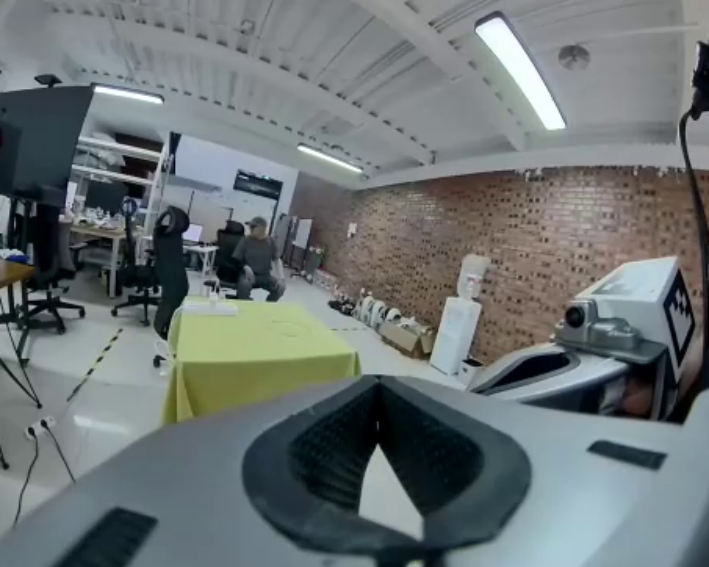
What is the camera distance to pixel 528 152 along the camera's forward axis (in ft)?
6.65

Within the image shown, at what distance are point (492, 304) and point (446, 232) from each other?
1.15m

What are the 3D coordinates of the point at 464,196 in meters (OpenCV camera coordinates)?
(1.433, -1.133, 2.773)

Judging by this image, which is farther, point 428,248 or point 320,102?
point 428,248

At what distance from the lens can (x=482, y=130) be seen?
7.589ft

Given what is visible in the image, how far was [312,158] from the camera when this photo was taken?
433.4 centimetres

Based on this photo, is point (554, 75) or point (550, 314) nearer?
point (554, 75)

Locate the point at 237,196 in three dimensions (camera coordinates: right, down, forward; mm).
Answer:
(-2576, -1844, 4684)

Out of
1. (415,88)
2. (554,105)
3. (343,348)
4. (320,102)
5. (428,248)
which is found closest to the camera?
(343,348)

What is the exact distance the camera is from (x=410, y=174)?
11.901 ft

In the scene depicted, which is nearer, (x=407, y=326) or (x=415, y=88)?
(x=415, y=88)

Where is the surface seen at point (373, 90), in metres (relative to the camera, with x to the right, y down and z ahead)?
(0.179, -2.161, 2.149)

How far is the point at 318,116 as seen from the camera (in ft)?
9.88

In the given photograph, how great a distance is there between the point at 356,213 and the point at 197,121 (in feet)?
11.56

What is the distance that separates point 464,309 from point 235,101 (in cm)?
427.2

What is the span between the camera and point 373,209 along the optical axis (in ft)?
14.63

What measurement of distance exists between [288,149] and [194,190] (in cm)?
219.8

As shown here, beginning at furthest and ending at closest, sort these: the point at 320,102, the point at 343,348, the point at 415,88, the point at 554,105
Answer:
1. the point at 320,102
2. the point at 415,88
3. the point at 554,105
4. the point at 343,348

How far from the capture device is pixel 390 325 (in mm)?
3028

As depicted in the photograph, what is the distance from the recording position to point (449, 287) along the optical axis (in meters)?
2.87

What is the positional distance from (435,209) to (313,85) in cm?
227.9

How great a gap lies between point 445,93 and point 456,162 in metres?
1.12

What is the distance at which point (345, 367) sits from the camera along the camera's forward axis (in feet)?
2.87
